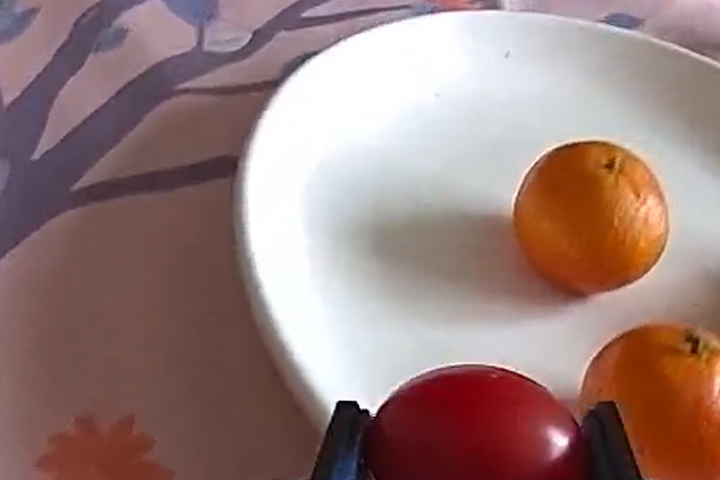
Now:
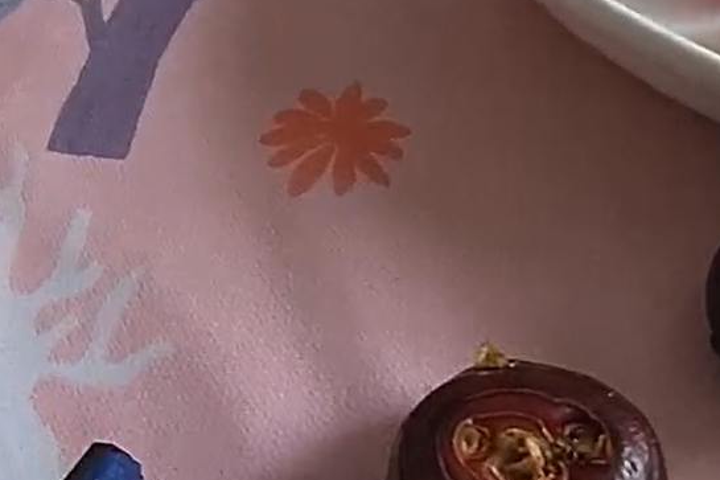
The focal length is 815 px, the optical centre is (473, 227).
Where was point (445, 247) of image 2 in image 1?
out of view
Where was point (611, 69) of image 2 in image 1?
hidden
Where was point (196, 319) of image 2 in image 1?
out of view
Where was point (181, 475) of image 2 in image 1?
out of view
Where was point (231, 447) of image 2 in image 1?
out of view
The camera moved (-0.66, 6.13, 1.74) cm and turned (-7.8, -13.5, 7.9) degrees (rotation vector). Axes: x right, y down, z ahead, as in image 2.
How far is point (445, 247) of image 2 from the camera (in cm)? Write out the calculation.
In image 1: out of view, so can't triangulate
Estimated depth ~ 15.8 cm
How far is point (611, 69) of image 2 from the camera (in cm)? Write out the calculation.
In image 1: hidden, so can't triangulate
Estimated depth ~ 19.0 cm
